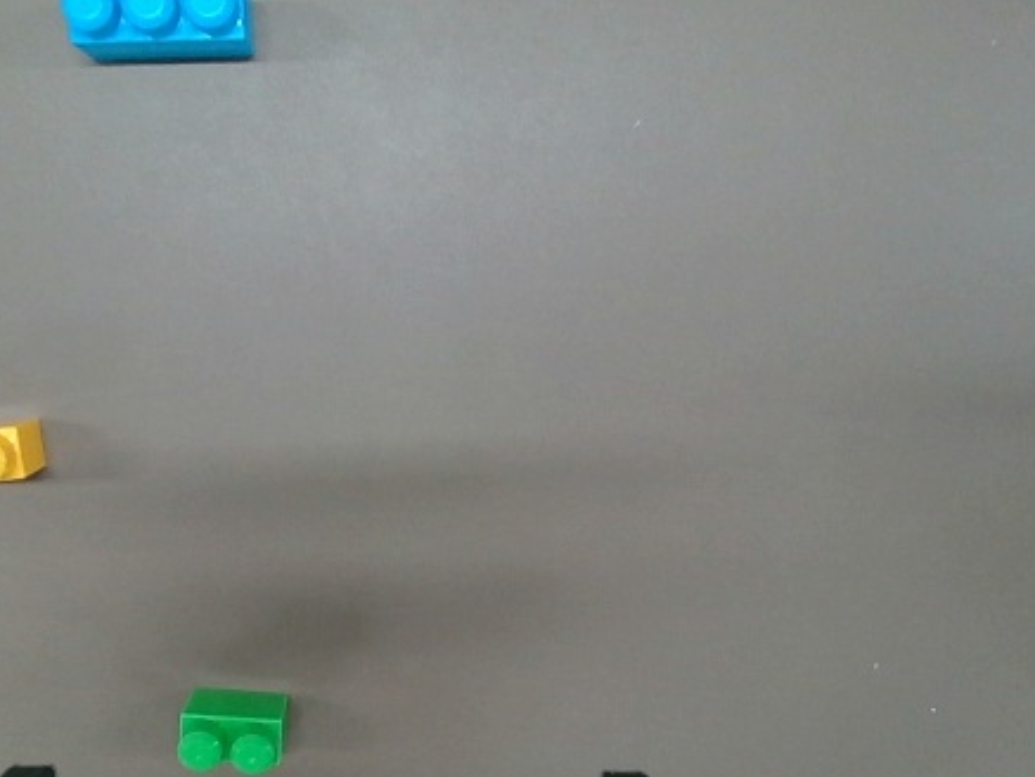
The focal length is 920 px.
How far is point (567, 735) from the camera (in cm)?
61.2
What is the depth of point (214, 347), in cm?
56.0
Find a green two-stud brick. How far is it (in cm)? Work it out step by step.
Position in the image: (233, 728)
Opposite edges: (181, 729), (283, 733)
Span in the image = √((283 − 181)² + (733 − 729)²) = 102 px
Physical span ≈ 6.2 cm
Depth = focal length × physical span / span in the image = 920 × 6.2 / 102 = 55.9 cm
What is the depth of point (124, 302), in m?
0.55
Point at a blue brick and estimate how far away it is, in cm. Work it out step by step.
Position in the image: (150, 17)
Opposite edges: (67, 20), (250, 15)
Span in the image = √((250 − 67)² + (20 − 15)²) = 183 px
Physical span ≈ 9.5 cm
Depth = focal length × physical span / span in the image = 920 × 9.5 / 183 = 47.8 cm
